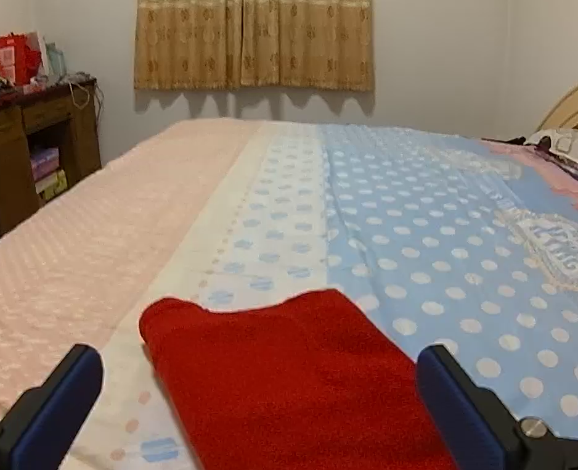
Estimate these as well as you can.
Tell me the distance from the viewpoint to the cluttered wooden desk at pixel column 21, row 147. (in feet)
Approx. 4.9 feet.
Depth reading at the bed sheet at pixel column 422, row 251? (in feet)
Approx. 1.8 feet.
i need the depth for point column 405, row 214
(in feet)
Approx. 2.2 feet.
